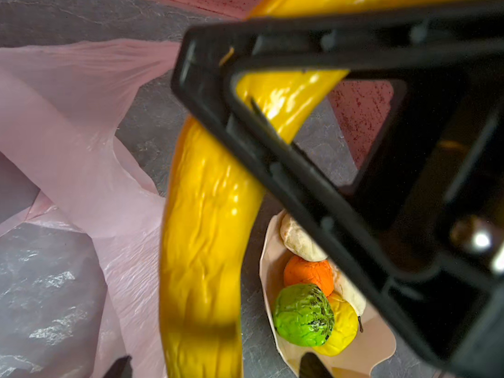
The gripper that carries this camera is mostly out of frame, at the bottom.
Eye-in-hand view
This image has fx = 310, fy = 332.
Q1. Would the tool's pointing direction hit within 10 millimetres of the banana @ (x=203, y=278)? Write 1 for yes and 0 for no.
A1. 0

